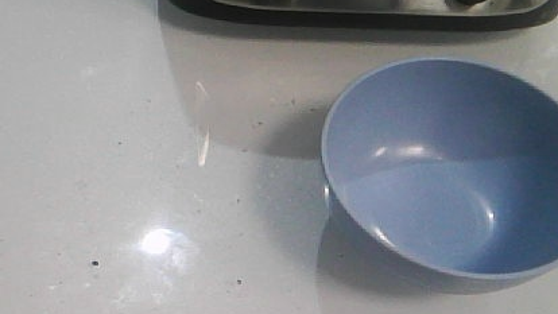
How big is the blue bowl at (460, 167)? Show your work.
True size ≈ 13.4 cm
Edge pixels: (365, 75), (556, 265)
Apparent size = √((556 − 365)² + (265 − 75)²) = 269 px
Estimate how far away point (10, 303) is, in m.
0.347
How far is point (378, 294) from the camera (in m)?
0.350
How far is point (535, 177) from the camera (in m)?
0.356
